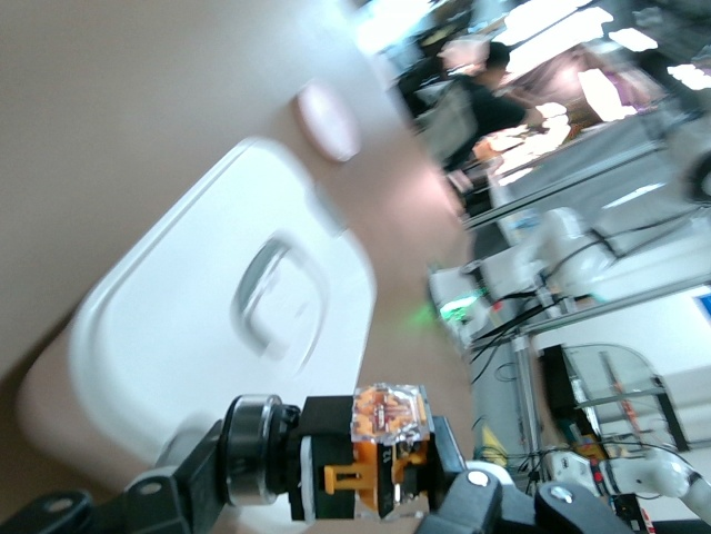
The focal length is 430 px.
<question>What is the depth value of the switch at pixel (378,451)?</question>
<answer>About 12.4 cm</answer>
<question>I'm checking: the point at (63,225) further than 30 cm from the camera? Yes or no?</question>
<answer>Yes</answer>
<question>distance from camera to the point at (366,316)?</question>
<answer>About 50.2 cm</answer>
<question>What's the length of the vector from the switch at pixel (378,451) to the point at (366,316)?</question>
<answer>About 37.8 cm</answer>
<question>Please compute the straight-line distance between the point at (63,225) and the point at (62,29).</question>
<answer>About 25.8 cm</answer>
<question>Estimate, in the real 3D scene, the distance from the point at (301,471) to the point at (268,207).</question>
<answer>About 33.2 cm</answer>
<question>Work out how far the point at (273,473) is from the camera's viewpoint.</question>
<answer>About 13.1 cm</answer>
